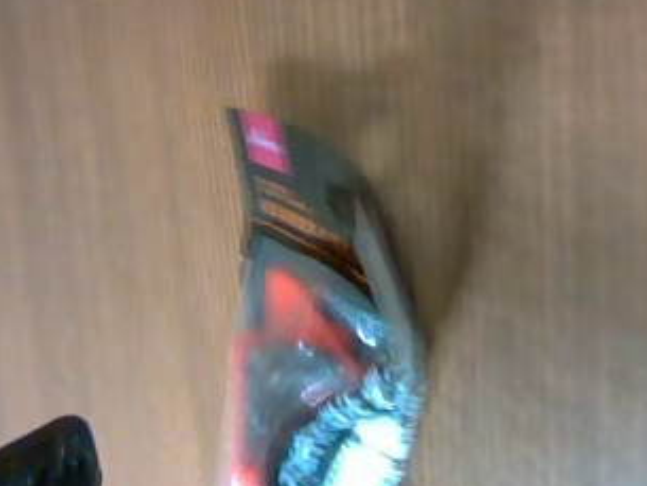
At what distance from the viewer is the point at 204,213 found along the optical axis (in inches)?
8.22

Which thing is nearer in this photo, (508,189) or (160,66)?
(508,189)

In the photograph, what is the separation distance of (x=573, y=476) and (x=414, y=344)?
41 millimetres

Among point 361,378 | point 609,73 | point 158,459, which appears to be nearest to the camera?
point 609,73

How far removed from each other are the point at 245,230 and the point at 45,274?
15.5 cm

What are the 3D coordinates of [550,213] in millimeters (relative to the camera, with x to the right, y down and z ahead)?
(41, -5, 120)

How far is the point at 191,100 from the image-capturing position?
207mm

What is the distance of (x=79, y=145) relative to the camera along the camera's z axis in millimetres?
270

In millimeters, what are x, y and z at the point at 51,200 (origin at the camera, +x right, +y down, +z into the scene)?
(-108, -18, 297)

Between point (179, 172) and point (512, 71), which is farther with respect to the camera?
point (179, 172)

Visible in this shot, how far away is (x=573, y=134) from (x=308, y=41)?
74 mm

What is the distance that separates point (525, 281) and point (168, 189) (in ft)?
0.432

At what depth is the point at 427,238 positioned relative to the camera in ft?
0.468

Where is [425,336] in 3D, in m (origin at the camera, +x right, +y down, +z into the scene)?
(0.022, 0.020, 0.147)

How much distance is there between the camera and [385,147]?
5.85 inches

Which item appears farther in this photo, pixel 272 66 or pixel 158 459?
pixel 158 459

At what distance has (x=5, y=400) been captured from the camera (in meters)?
0.379

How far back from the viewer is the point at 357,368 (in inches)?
6.05

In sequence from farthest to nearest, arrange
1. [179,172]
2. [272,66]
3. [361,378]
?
[179,172] > [272,66] > [361,378]

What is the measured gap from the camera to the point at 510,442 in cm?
13.4

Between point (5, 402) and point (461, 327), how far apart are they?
310 millimetres

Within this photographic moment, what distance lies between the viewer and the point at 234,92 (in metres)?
0.189

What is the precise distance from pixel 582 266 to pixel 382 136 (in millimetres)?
53
